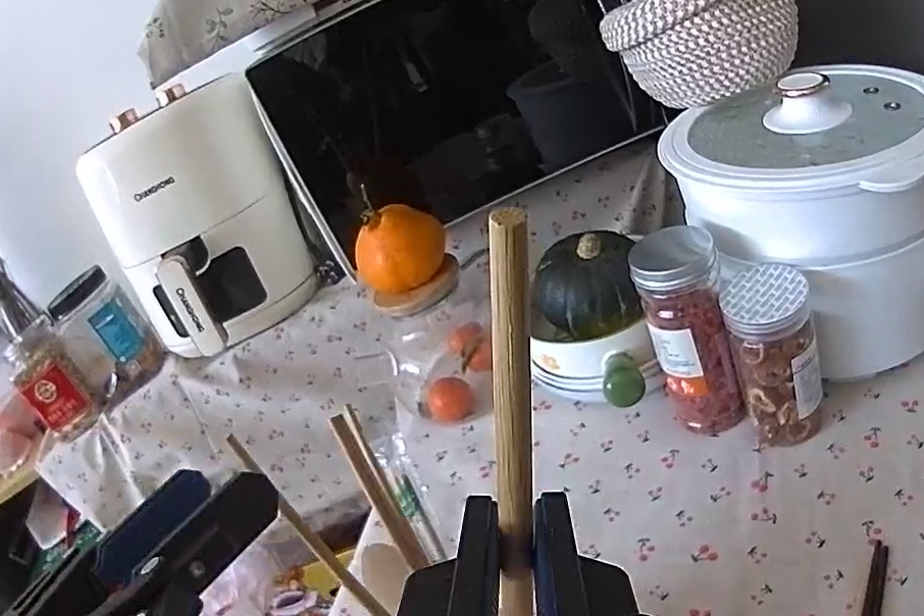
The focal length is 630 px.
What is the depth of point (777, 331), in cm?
35.4
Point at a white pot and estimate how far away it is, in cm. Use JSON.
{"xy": [829, 171], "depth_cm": 32.4}
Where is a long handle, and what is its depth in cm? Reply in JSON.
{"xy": [506, 227], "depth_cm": 10.2}
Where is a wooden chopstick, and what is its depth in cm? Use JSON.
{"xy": [353, 453], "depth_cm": 29.0}
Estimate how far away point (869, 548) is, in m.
0.326
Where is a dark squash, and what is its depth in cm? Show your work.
Location: (585, 296)
Opposite edges: (577, 235), (591, 339)
Span in the image = √((591 - 577)² + (339 - 235)²) = 105 px
Real span ≈ 8.6 cm
Distance from the camera = focal length × real span / span in the image = 630 × 8.6 / 105 = 51.6 cm
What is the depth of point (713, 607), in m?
0.344
